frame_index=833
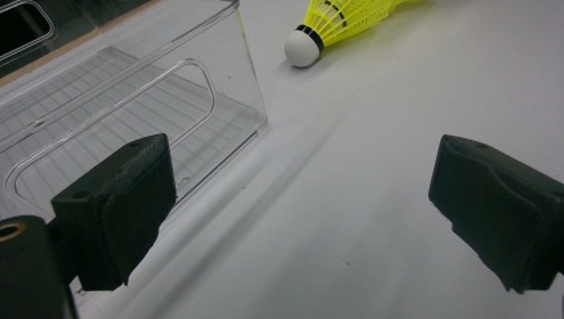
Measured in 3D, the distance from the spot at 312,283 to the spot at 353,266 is 1.9 centimeters.
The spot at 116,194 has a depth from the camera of 6.6 centimeters.
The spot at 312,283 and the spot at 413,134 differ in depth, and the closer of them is the spot at 312,283.
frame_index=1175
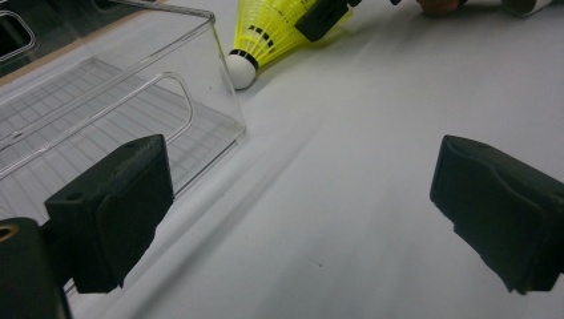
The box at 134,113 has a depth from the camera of 23.7 centimeters.
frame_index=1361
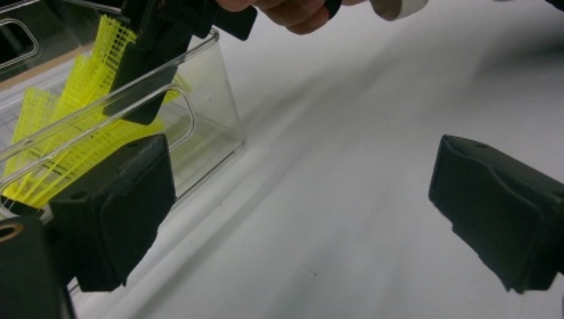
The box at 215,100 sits 16.9 centimeters from the camera.
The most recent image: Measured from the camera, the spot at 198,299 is 13.2 centimeters away.
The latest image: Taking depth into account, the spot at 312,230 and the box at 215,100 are 9.3 centimeters apart.
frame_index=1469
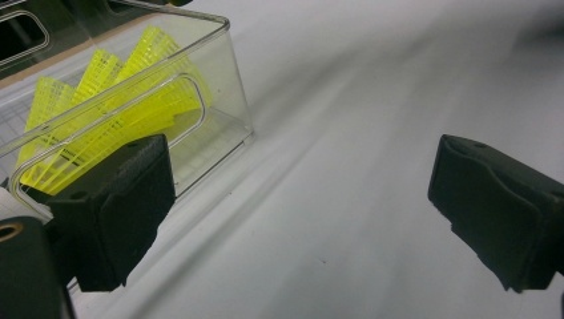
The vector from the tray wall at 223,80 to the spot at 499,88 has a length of 19.5 centimeters.
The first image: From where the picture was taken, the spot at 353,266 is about 12.2 centimeters away.
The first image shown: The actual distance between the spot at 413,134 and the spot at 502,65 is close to 9.0 centimeters.
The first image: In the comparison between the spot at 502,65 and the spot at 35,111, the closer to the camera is the spot at 502,65.
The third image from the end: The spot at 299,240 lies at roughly 14.0 centimeters from the camera.
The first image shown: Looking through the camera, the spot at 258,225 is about 14.4 centimeters away.
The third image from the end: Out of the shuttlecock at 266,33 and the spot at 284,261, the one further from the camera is the shuttlecock at 266,33.
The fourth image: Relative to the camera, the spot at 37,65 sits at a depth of 31.8 centimeters.
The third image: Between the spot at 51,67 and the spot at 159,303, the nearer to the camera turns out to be the spot at 159,303.
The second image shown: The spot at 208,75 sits 15.5 centimeters from the camera.
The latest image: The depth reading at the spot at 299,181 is 17.1 centimeters.
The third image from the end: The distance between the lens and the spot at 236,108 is 18.7 centimeters.
